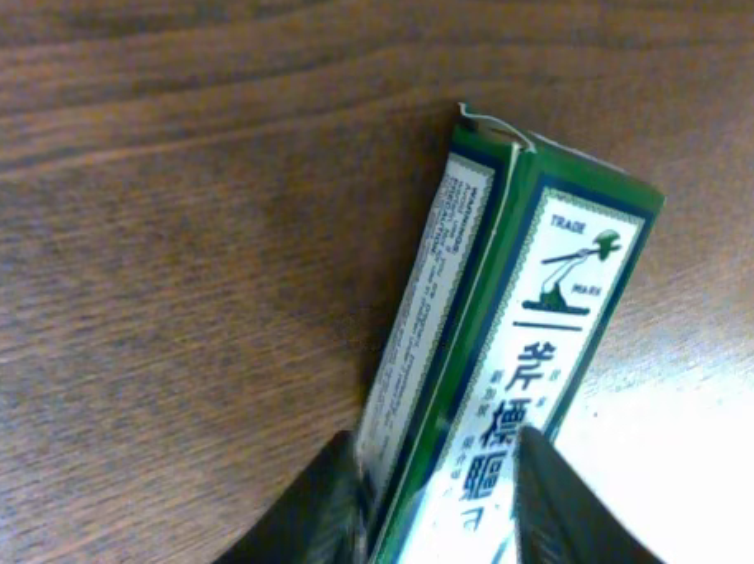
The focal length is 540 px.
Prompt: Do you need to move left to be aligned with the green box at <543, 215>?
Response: no

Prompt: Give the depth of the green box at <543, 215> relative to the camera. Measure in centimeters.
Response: I'd say 7.8 cm.

